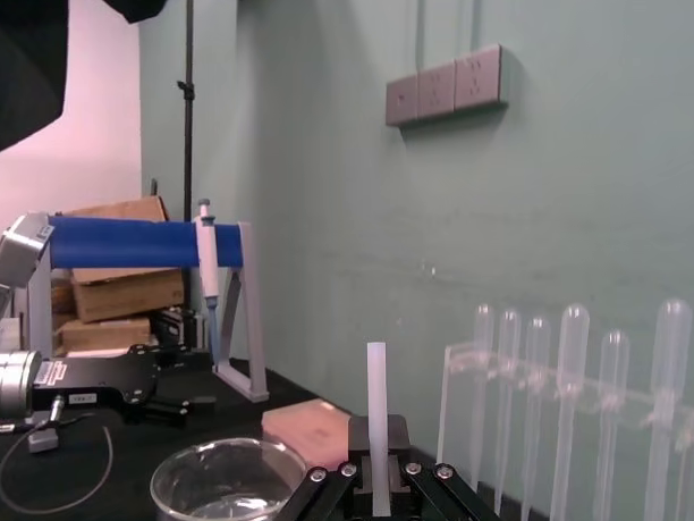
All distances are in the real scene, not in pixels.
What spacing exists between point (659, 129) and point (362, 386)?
75.8 cm

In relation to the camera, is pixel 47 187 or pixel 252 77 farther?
pixel 47 187

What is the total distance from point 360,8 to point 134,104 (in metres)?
1.81

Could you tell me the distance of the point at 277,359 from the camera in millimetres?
1348

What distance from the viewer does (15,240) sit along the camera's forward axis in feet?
1.02

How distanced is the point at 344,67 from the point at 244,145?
530 mm

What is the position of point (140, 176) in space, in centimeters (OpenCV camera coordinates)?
(-112.4, -45.5, 243.0)

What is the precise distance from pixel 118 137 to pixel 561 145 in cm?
231.2

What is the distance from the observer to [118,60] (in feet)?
7.59

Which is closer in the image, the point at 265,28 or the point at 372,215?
the point at 372,215

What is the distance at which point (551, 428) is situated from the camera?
2.128ft

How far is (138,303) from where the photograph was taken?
1.77m

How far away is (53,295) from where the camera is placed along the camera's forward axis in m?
1.78

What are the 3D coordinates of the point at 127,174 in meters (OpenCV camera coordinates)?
(-1.174, -0.461, 2.393)

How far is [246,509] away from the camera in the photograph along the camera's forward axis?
0.29 m

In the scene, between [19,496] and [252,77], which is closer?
[19,496]

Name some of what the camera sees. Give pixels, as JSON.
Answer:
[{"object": "rod", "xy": [375, 412]}]

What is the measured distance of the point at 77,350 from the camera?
1586 millimetres
